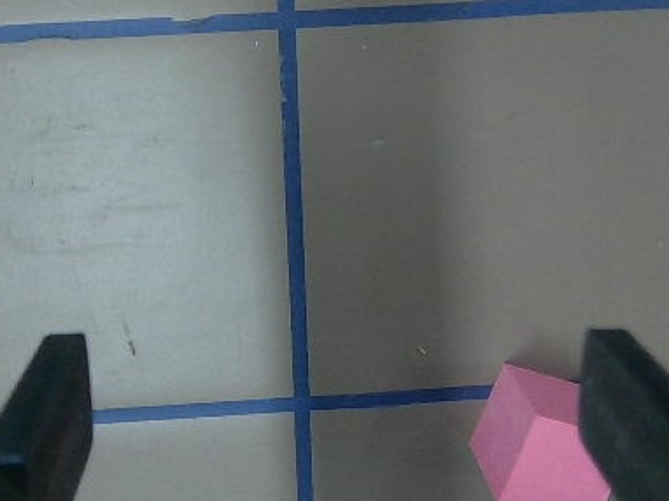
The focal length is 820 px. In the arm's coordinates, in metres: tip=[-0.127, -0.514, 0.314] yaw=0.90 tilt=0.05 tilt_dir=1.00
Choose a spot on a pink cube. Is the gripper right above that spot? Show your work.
Pink cube: at (535, 461)
Going straight down, the gripper lands at: (279, 105)
Offset right in the picture ≈ 0.137 m
Offset up in the picture ≈ -0.197 m
Picture right, in the arm's axes = (cos(yaw), sin(yaw)) = (cos(0.90), sin(0.90)) = (0.622, 0.783)
Picture up, in the arm's axes = (-sin(yaw), cos(yaw)) = (-0.783, 0.622)
Move = offset right × picture right + offset up × picture up = 0.137 × (0.622, 0.783) + (-0.197) × (-0.783, 0.622) = (0.239, -0.015) m
Target = tip + move = (-0.127, -0.514) + (0.239, -0.015) = (0.112, -0.529) m
Distance to move = √(0.239² + (-0.015)²) = 0.239 m
Lined up (within 0.02 m)? 0.239 ≥ 0.02, so no
